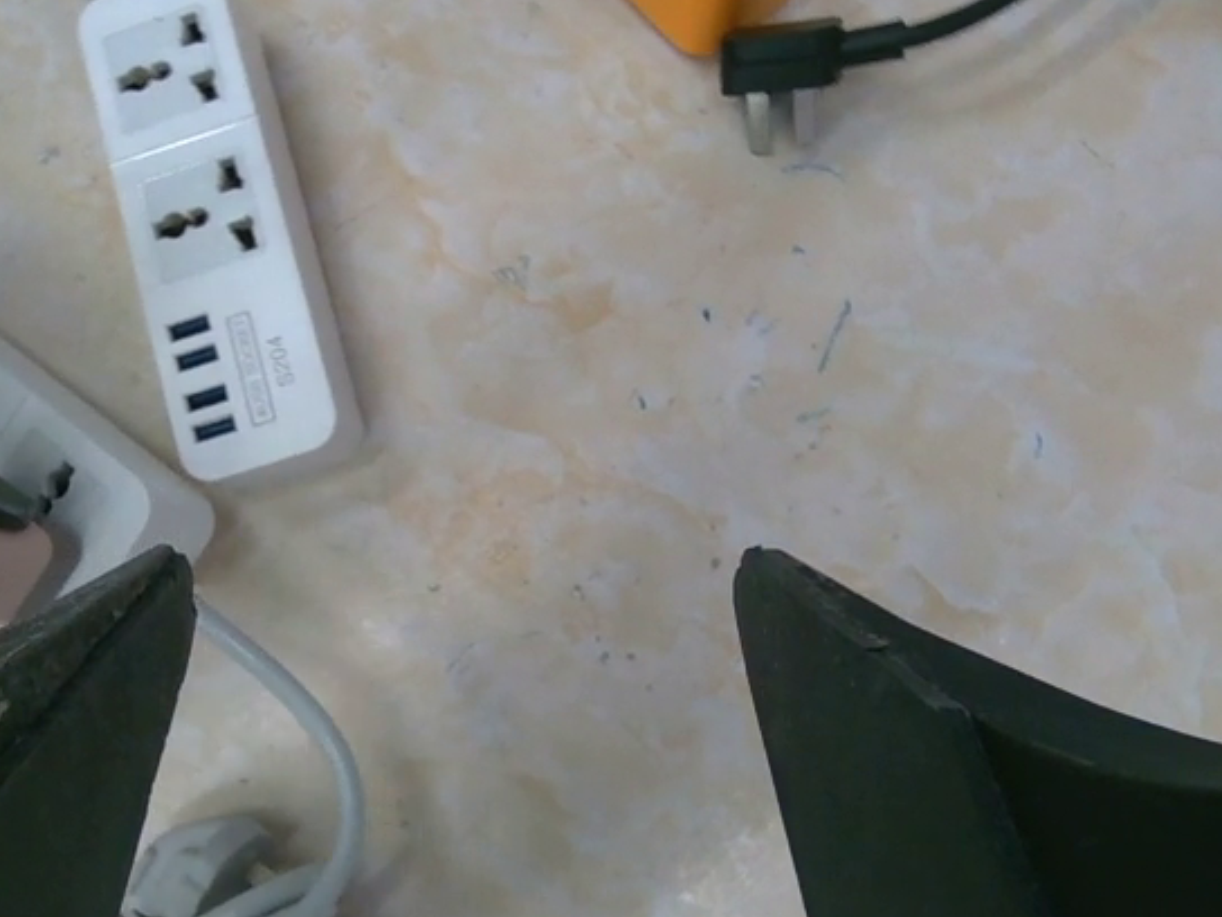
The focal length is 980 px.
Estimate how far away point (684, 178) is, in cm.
31.2
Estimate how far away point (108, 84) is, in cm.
29.6
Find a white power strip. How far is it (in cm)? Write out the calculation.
Location: (252, 371)
Opposite edges: (130, 249), (302, 204)
Apparent size = sqrt((302 - 130)^2 + (249 - 204)^2) = 178 px
True size: about 5.3 cm
Distance from the camera = focal length * true size / apparent size = 980 * 5.3 / 178 = 29.2 cm
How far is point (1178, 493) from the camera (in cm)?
27.6
